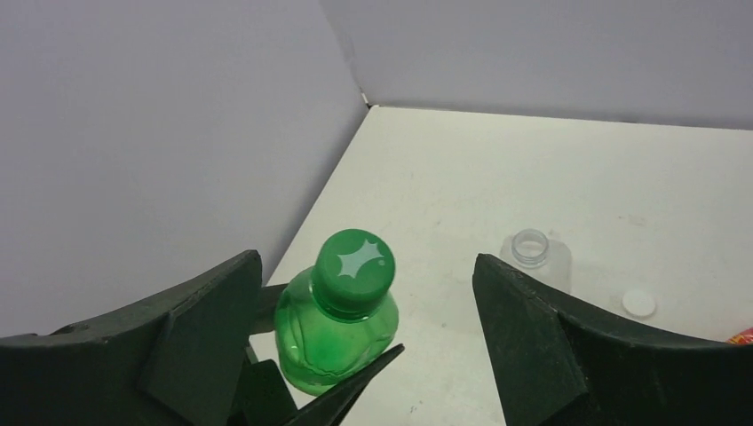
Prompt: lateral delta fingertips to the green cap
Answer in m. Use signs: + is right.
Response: -0.005

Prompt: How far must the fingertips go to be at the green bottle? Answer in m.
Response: 0.028

